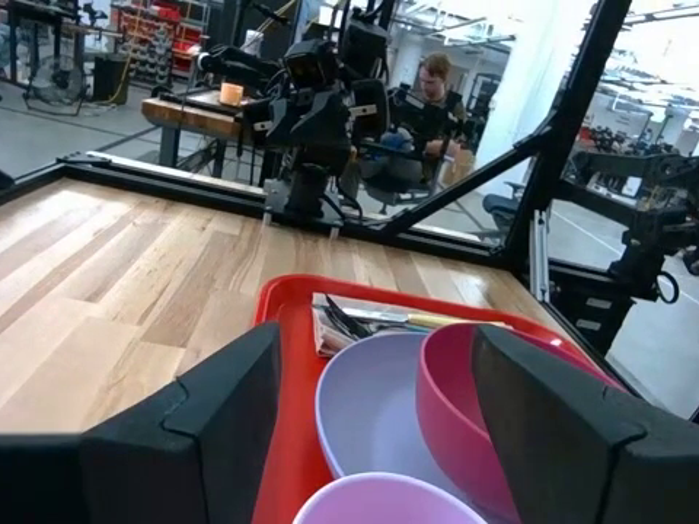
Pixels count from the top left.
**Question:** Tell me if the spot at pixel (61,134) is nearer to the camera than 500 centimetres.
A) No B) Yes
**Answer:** B

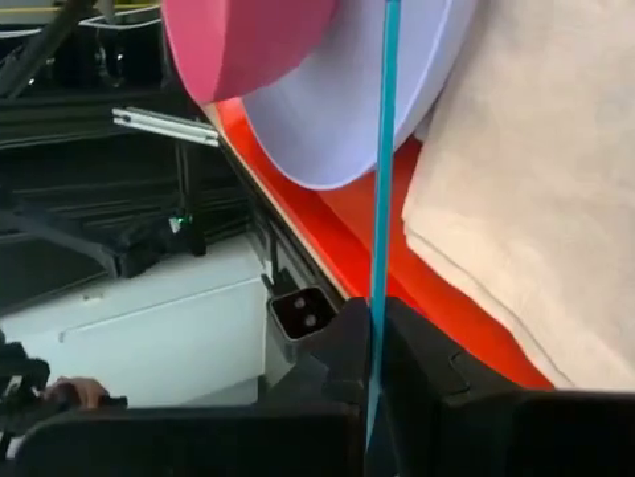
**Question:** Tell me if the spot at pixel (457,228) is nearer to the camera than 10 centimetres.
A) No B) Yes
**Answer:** A

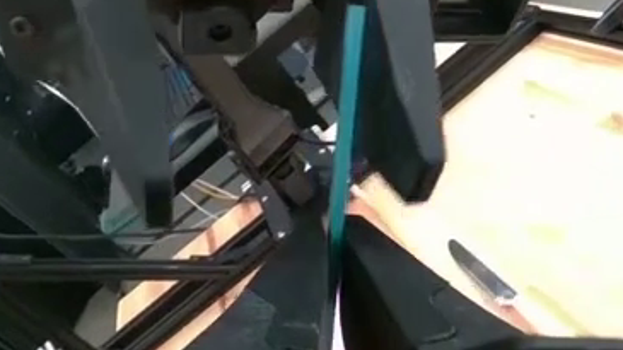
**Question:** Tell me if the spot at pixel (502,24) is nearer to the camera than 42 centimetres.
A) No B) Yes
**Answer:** B

